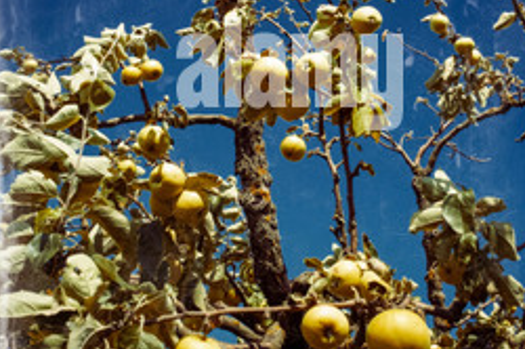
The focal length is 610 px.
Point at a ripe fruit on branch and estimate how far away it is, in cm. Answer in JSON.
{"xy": [397, 337], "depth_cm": 64.6}
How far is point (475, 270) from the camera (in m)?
0.747
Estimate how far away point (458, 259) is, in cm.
75.4
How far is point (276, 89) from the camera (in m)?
0.801
